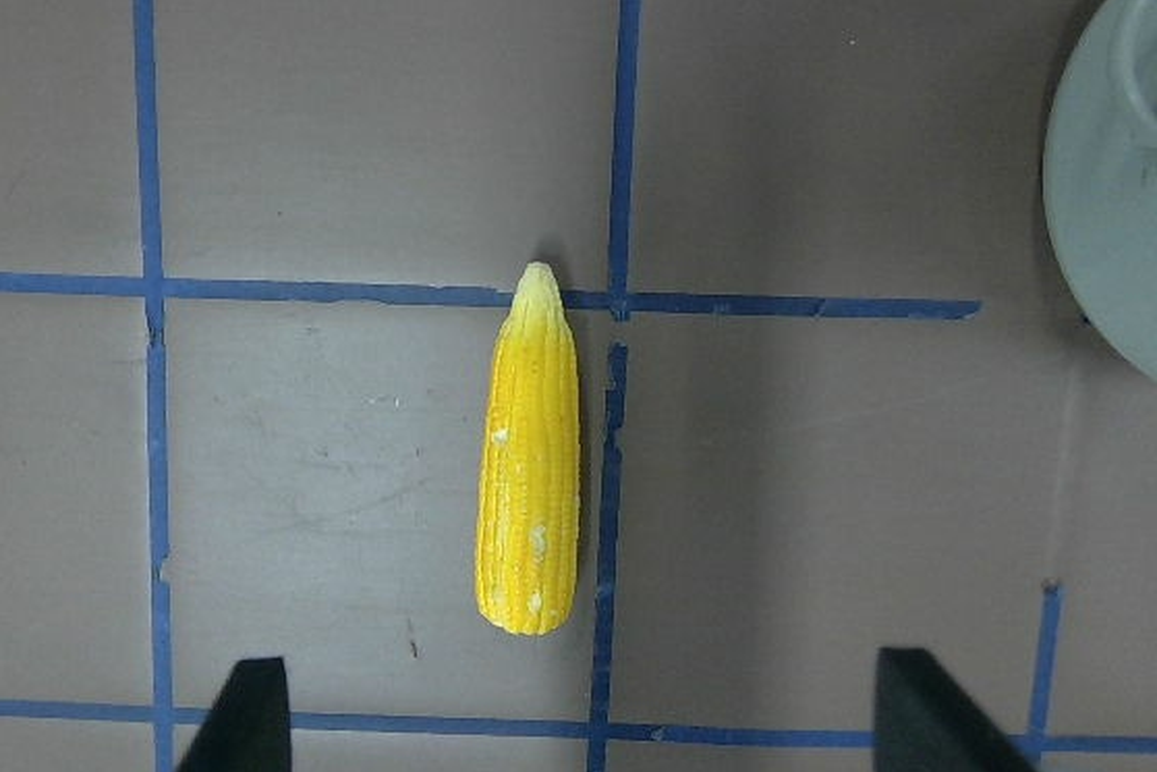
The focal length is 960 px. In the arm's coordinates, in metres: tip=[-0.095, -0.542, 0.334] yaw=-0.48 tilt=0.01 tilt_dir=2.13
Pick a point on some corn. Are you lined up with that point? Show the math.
Corn: pixel (529, 461)
Where the gripper would land: (534, 385)
Gap right in the image: about -0.003 m
Gap up in the image: about -0.035 m
Image right, in the arm's axes = (cos(yaw), sin(yaw)) = (cos(-0.48), sin(-0.48)) = (0.887, -0.462)
Image up, in the arm's axes = (-sin(yaw), cos(yaw)) = (0.462, 0.887)
Move = gap right * image right + gap up * image up = -0.003 * (0.887, -0.462) + (-0.035) * (0.462, 0.887) = (-0.019, -0.030) m
Target = tip + move = (-0.095, -0.542) + (-0.019, -0.030) = (-0.114, -0.572) m
Length of the move = sqrt((-0.019)^2 + (-0.030)^2) = 0.036 m
Lined up (within 0.02 m)? 0.036 >= 0.02, so no
